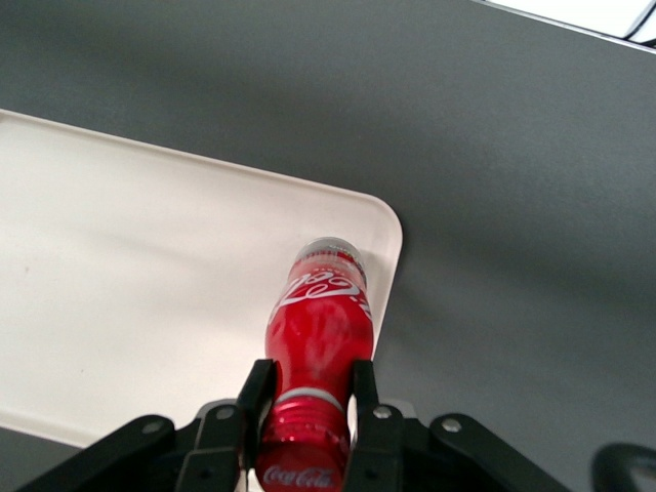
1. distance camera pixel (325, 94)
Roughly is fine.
33 cm
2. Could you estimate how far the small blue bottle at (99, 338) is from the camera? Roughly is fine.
small blue bottle not visible
